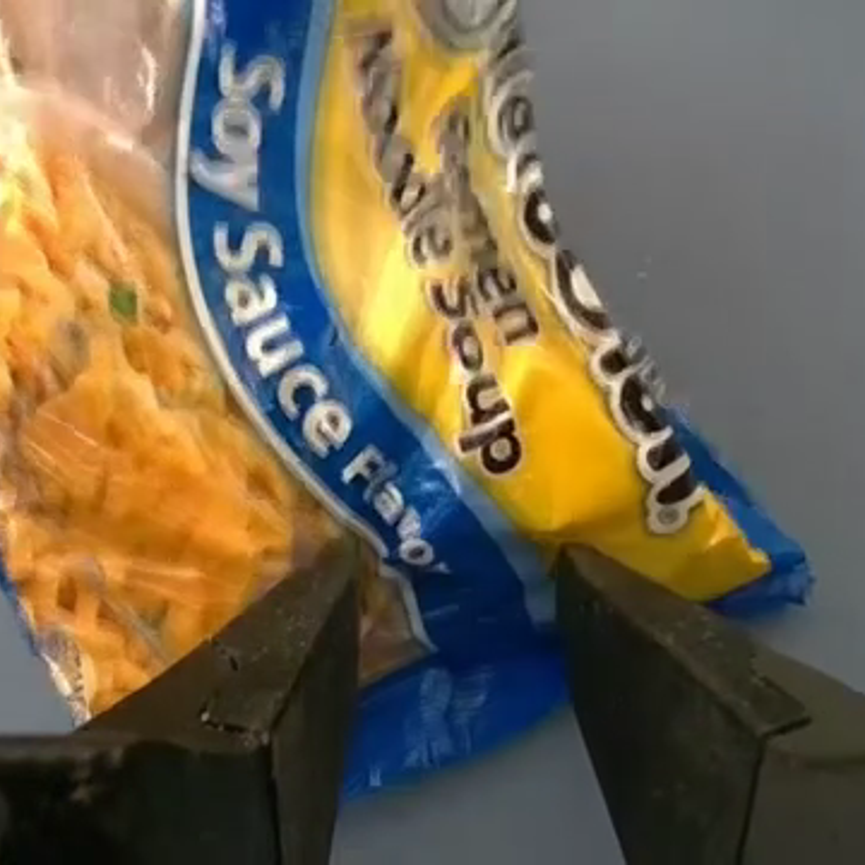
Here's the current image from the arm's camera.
### Please find the distance between the packet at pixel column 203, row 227 and the gripper's fingertips. Use millimeters. A rough figure will do.
58

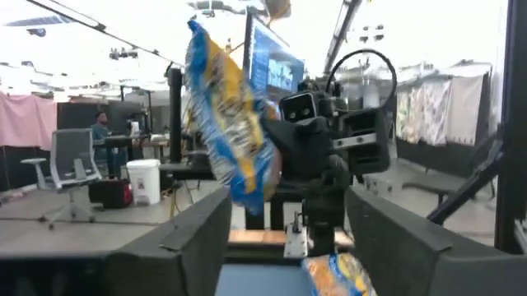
### Please find the distance between the blue-and-yellow packet at pixel column 229, row 109 and the gripper's fingertips. Use millimeters. A rough figure will do.
115

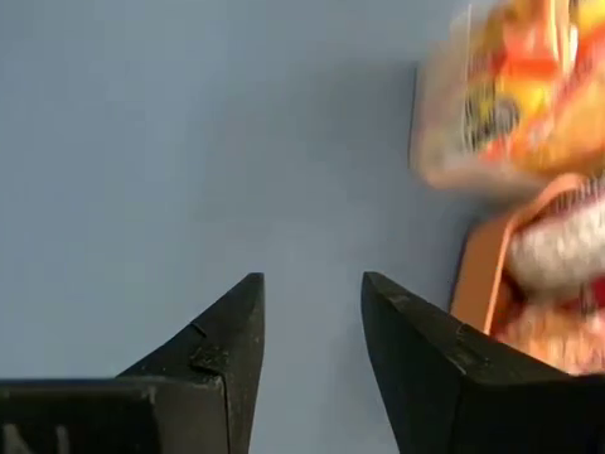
### Please find the distance between the packet at pixel column 593, row 333 and the gripper's fingertips. Use millimeters. A rough figure will do.
209

